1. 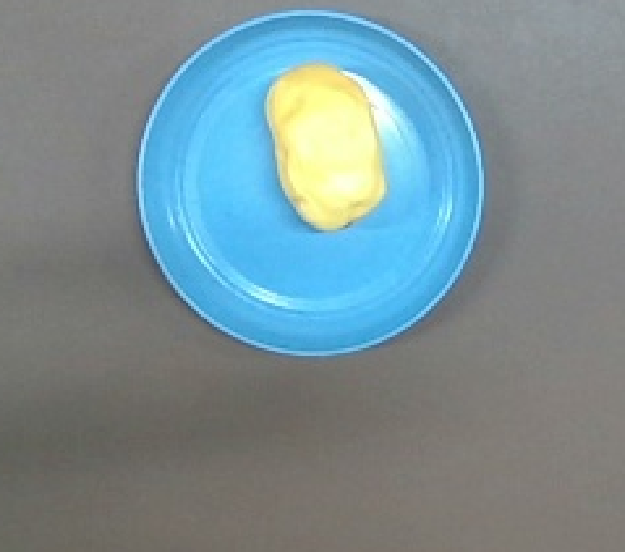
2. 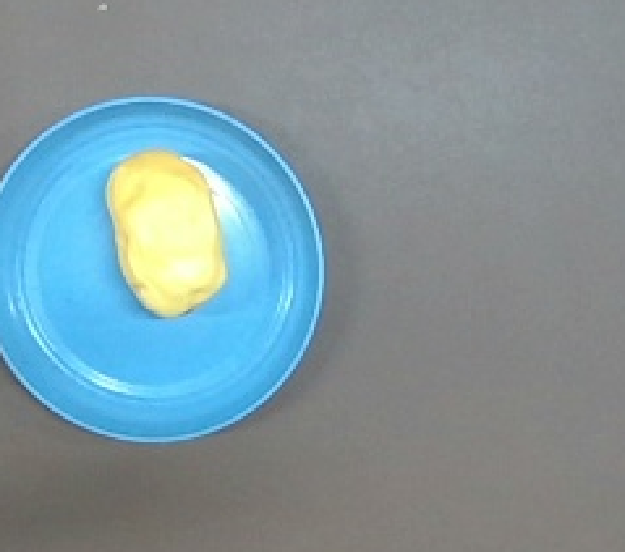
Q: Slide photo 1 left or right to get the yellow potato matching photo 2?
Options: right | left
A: left
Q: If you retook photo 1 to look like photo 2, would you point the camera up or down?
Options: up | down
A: up
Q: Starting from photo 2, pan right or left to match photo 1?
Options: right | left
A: left
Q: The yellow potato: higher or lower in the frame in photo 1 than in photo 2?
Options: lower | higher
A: higher
